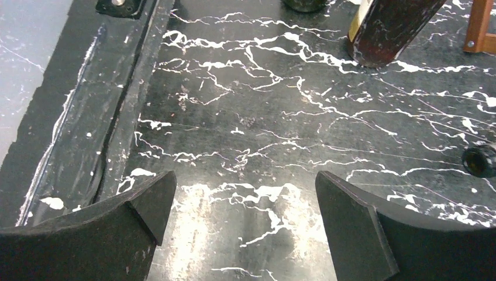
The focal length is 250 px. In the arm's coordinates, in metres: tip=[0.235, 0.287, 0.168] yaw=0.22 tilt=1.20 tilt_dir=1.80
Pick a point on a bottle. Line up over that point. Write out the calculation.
Bottle: pixel (479, 155)
Going straight down, the gripper lands at: (248, 202)
Offset right in the picture ≈ 0.198 m
Offset up in the picture ≈ 0.028 m
Picture right, in the arm's axes = (cos(yaw), sin(yaw)) = (cos(0.22), sin(0.22)) = (0.976, 0.218)
Picture up, in the arm's axes = (-sin(yaw), cos(yaw)) = (-0.218, 0.976)
Move = offset right × picture right + offset up × picture up = 0.198 × (0.976, 0.218) + 0.028 × (-0.218, 0.976) = (0.187, 0.070) m
Target = tip + move = (0.235, 0.287) + (0.187, 0.070) = (0.422, 0.357) m
Length of the move = √(0.187² + 0.070²) = 0.200 m
Lined up to begin with (within 0.02 m)? 0.200 ≥ 0.02, so no
